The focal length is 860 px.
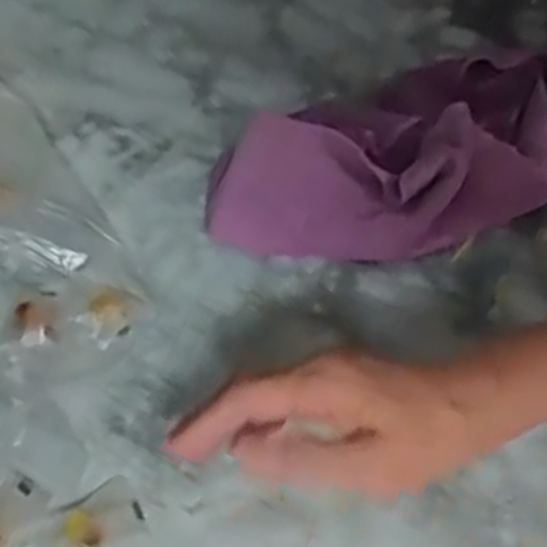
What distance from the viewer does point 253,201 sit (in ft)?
1.778

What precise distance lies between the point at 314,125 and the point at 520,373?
0.238 metres

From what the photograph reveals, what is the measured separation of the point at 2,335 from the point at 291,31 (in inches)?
12.46

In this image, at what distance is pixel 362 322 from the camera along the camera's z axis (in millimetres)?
507

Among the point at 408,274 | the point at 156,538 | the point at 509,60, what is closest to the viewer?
the point at 156,538

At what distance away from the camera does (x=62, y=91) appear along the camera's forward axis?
621 mm

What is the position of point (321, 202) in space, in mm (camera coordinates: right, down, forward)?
(30, -44, 530)

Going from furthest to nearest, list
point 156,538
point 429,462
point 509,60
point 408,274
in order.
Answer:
1. point 509,60
2. point 408,274
3. point 156,538
4. point 429,462

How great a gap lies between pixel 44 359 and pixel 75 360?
0.017m

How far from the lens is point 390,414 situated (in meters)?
0.360

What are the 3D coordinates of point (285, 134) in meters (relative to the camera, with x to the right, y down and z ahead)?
(0.008, -0.089, 0.553)

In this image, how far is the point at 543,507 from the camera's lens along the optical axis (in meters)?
0.442

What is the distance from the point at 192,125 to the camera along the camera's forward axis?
597mm

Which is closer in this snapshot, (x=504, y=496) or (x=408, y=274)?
(x=504, y=496)

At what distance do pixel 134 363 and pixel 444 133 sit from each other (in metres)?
0.238

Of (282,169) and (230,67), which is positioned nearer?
(282,169)

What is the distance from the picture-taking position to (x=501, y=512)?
1.443 feet

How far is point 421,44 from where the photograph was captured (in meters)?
0.631

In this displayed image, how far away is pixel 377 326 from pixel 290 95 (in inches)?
7.98

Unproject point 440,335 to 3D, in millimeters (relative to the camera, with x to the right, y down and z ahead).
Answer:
(99, 36, 502)

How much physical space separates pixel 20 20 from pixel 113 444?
14.29 inches

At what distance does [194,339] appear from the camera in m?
0.506
